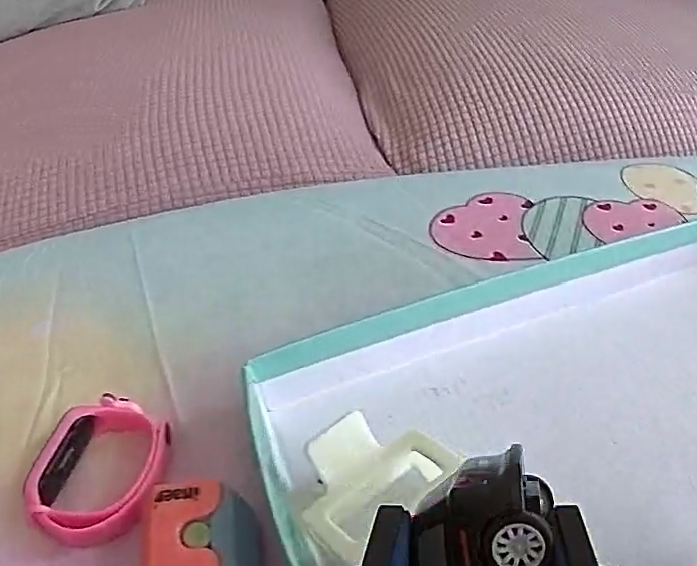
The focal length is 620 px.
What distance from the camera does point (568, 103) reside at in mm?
442

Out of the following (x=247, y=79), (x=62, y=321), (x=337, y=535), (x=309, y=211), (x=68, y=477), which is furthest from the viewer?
(x=247, y=79)

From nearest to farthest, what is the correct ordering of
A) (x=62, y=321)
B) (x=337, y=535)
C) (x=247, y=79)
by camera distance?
(x=337, y=535) → (x=62, y=321) → (x=247, y=79)

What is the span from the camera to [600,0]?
23.96 inches

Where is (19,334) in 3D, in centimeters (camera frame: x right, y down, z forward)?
(-17.1, 2.0, 28.4)

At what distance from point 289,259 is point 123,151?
194 mm

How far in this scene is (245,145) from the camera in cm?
42.2

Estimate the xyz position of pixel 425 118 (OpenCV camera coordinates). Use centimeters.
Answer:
(5.5, -12.6, 45.7)

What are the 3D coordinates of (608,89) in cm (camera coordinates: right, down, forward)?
(20.2, -16.3, 45.1)

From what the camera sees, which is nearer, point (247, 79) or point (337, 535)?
point (337, 535)

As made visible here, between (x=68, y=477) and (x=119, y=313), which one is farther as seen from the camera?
(x=119, y=313)

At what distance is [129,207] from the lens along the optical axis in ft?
1.261

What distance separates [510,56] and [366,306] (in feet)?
1.046

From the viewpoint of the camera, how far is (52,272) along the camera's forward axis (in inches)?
12.52

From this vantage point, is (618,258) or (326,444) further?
(618,258)

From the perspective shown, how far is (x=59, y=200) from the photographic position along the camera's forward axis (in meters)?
0.391

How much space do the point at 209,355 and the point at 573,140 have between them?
0.310m

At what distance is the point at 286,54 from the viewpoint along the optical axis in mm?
538

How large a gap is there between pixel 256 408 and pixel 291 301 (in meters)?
0.081

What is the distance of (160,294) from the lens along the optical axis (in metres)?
0.295

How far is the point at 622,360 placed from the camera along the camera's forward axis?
241mm

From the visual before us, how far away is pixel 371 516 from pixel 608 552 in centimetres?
8.5

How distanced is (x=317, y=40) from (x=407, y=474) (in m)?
0.524
